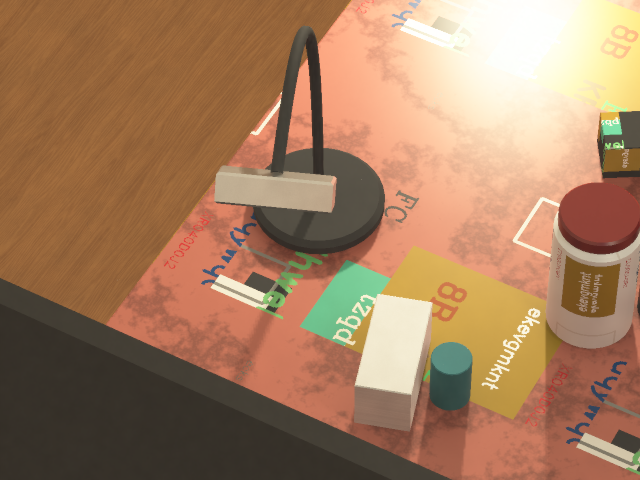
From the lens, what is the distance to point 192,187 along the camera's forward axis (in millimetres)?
3824

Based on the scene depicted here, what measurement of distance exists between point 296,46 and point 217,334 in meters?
0.348

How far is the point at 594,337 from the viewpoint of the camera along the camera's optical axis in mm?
2480

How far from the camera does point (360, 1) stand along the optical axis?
276.6cm

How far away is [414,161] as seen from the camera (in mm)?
2636

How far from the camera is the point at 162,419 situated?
2.083 m

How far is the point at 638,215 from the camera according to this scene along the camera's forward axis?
94.76 inches

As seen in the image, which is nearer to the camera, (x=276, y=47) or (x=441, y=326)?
(x=441, y=326)

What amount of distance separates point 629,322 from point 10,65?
1655 millimetres

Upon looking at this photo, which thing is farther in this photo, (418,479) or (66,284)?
(66,284)

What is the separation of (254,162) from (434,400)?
0.317m

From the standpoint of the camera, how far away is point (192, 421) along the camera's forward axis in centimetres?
206.4

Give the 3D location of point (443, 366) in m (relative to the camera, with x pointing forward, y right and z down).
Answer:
(2.423, 0.104, 0.106)

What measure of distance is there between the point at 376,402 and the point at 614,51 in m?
0.493

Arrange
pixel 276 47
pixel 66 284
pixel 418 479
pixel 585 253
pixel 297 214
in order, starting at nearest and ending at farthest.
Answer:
1. pixel 418 479
2. pixel 585 253
3. pixel 297 214
4. pixel 66 284
5. pixel 276 47

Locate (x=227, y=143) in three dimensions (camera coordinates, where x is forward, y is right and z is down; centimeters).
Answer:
(387.3, -12.4, -13.0)

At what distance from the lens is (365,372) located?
7.930 ft
